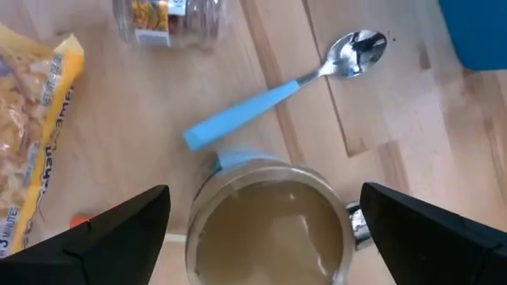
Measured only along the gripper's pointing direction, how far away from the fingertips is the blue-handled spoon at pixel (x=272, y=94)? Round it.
4 inches.
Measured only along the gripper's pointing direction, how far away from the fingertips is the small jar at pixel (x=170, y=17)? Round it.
3 inches.
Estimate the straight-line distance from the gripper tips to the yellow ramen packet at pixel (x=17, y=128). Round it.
5 inches.
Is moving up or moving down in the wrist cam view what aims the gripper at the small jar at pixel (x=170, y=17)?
Up.
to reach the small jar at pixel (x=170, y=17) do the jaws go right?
No.
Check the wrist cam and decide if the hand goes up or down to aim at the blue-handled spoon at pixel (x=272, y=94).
Up.
